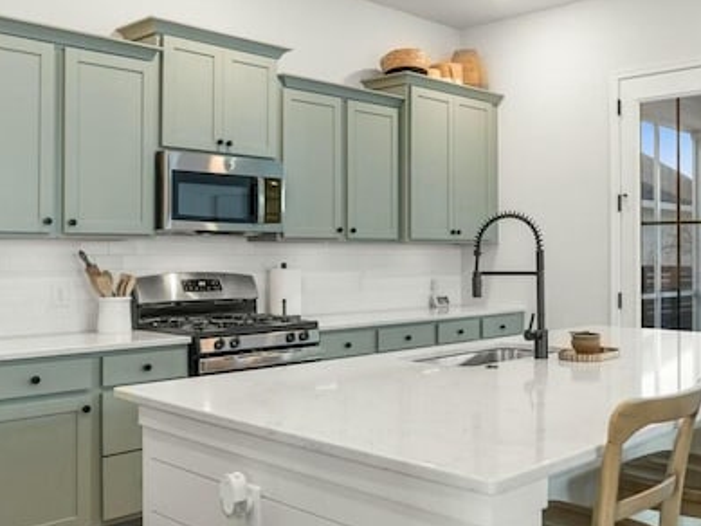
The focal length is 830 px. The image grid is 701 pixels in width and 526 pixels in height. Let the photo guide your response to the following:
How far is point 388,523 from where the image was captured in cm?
163

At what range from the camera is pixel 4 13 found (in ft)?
13.4

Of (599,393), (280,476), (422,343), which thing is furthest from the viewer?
(422,343)

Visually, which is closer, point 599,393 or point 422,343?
point 599,393

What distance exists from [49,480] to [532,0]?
4.15 m

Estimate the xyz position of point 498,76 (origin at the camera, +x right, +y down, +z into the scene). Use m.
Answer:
(1.10, -1.39, 6.06)

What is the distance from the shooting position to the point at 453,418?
193 centimetres

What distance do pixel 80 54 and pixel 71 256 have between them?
99 centimetres

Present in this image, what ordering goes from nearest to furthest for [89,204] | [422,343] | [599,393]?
[599,393] → [89,204] → [422,343]

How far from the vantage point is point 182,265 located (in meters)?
4.67

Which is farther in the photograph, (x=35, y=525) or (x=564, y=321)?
(x=564, y=321)

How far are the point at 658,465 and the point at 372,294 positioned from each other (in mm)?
3281

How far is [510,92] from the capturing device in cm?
597

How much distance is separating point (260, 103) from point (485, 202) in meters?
2.06

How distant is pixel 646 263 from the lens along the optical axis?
5202mm

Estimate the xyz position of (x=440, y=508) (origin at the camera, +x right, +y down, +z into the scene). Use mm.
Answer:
(166, 450, 1510)

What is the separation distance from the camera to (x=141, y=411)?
2376mm

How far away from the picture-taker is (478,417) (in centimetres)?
194

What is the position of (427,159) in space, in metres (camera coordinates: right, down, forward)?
(0.53, -0.70, 5.59)

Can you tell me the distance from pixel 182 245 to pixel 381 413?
2892mm

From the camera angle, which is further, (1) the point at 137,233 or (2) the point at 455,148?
(2) the point at 455,148

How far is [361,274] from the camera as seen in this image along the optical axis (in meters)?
5.62

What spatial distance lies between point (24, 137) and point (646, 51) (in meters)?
3.68
